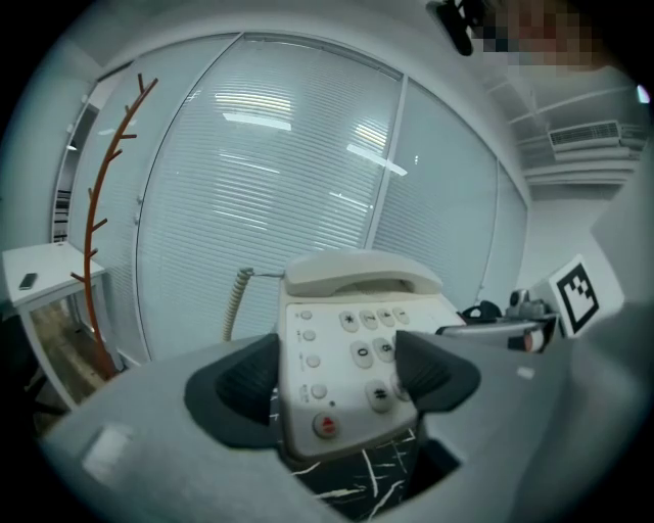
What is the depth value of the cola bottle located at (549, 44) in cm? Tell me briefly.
No cola bottle in view, so I can't say.
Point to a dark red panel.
I'd need a view that shows the dark red panel, and this one doesn't.
Estimate the true distance between the spot at (266, 168) and the telephone located at (353, 337). [cm] Tell me briefly.
Around 73.3 centimetres, point to point.
